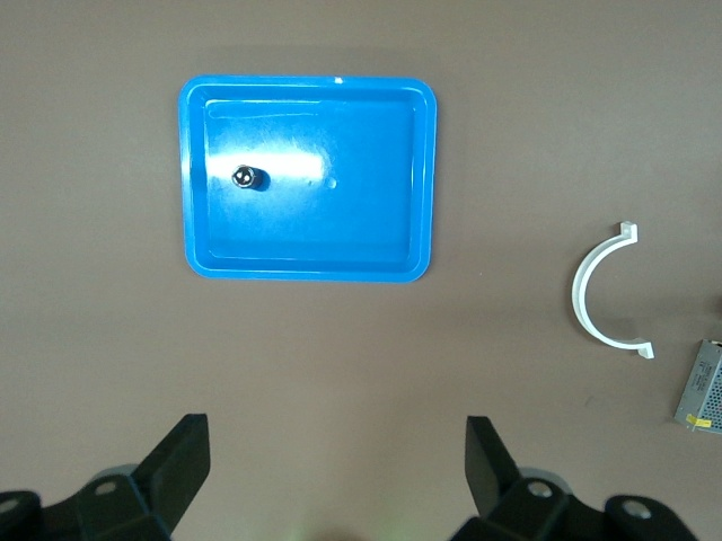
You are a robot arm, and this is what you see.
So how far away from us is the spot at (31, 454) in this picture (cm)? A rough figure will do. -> 68 cm
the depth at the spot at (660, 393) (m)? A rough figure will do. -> 0.65 m
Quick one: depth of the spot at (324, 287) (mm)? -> 629 mm
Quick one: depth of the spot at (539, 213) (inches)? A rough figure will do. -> 24 in
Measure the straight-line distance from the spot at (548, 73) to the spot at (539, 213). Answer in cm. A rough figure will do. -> 18 cm
